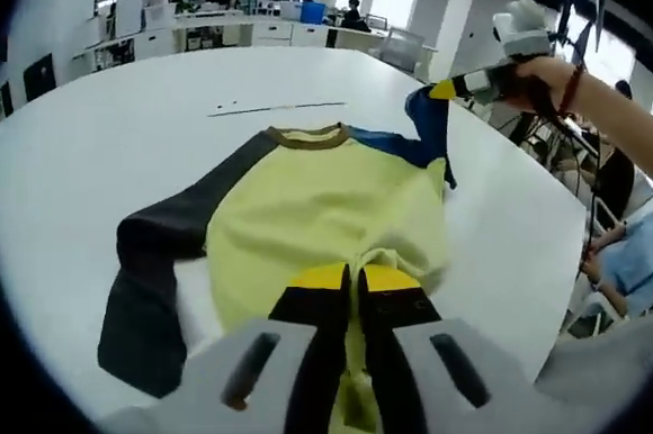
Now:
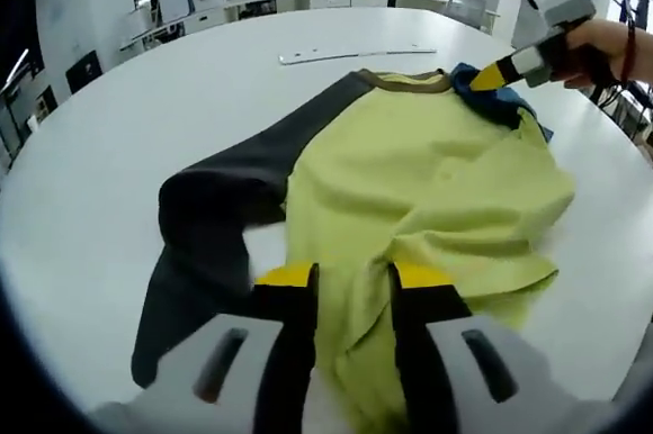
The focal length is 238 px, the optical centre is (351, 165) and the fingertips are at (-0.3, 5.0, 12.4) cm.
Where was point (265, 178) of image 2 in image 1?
[190, 226]
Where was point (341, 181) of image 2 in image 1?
[252, 229]
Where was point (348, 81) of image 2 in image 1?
[256, 141]
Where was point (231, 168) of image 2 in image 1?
[166, 217]
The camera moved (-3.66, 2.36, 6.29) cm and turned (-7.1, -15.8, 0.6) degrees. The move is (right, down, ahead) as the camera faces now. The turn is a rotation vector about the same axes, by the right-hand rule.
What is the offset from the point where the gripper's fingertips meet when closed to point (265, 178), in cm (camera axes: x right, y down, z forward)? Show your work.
Same point in image 1: (190, 226)
Lens distortion: too large to triangulate
Depth ≈ 15.5 cm
Right of the camera ≈ -5.9 cm
Down from the camera ≈ 0.9 cm
From the fingertips = (right, down, depth) - fingertips = (-5.9, 0.9, 15.5) - (-0.3, 5.0, 12.4) = (-5.6, -4.1, 3.1) cm
If I closed now, would that point be between the fingertips? no
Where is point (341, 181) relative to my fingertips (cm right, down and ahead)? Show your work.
Same point in image 1: (252, 229)
Lens distortion: too large to triangulate
Depth ≈ 16.5 cm
Right of the camera = (x - centre x) * depth / focal length = (341 - 351) * 16.5 / 238 = -0.7 cm
Down from the camera = (y - centre y) * depth / focal length = (181 - 165) * 16.5 / 238 = 1.1 cm
From the fingertips = (right, down, depth) - fingertips = (-0.7, 1.1, 16.5) - (-0.3, 5.0, 12.4) = (-0.4, -3.9, 4.1) cm
If I closed now, would that point be between the fingertips? no
